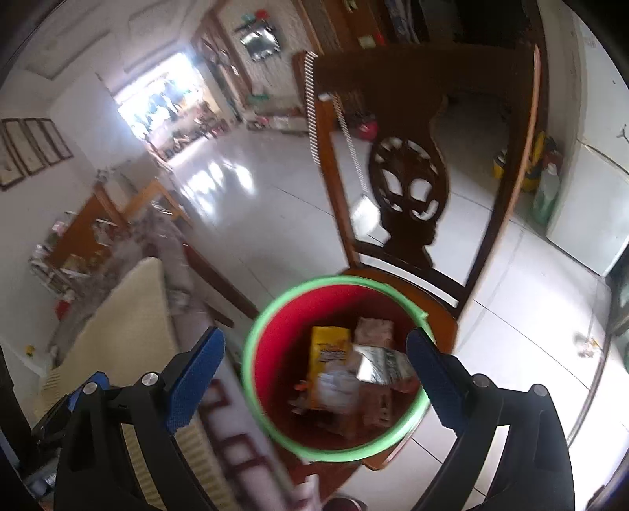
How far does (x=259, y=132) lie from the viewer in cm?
328.7

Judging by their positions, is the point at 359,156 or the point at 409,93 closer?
the point at 409,93

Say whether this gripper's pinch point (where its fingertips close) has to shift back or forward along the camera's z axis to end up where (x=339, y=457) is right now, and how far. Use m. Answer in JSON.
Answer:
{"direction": "forward", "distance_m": 0.068}

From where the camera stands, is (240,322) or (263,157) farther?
(263,157)

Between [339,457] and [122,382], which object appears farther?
[122,382]

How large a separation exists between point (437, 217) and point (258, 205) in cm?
170.0

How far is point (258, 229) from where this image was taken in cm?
170.8

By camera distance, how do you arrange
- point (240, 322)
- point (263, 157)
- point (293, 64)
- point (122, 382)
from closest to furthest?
point (122, 382), point (293, 64), point (240, 322), point (263, 157)

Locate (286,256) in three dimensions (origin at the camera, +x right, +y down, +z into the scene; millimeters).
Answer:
(-171, -52, 1445)

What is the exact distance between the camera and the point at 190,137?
13.888ft

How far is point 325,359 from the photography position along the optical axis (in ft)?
1.194

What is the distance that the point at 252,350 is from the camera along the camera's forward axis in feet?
1.076

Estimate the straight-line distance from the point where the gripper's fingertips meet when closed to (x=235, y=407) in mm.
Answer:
170

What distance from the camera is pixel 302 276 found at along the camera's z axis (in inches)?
51.62

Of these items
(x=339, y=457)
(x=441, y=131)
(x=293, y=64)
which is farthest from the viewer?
(x=441, y=131)

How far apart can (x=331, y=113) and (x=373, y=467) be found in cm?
74.2

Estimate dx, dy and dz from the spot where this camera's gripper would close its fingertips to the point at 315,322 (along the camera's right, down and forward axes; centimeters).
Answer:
(-0.1, 6.7, 29.9)

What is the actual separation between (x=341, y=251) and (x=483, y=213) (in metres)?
0.901

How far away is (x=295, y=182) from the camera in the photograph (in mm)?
1942

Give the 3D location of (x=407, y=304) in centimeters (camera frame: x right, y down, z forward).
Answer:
(12.4, 5.4, 30.4)

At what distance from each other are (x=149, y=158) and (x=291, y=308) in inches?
145.63

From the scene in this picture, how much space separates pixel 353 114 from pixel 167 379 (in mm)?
2582

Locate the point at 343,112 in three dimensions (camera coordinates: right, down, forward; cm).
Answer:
(30.6, -162.4, 219.9)

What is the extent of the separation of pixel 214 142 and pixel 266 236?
3551 mm

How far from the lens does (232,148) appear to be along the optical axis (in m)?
3.231

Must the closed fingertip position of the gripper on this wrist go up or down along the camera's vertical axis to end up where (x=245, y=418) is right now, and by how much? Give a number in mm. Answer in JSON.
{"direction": "down", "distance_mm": 127}

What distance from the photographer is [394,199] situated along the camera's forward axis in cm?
46.3
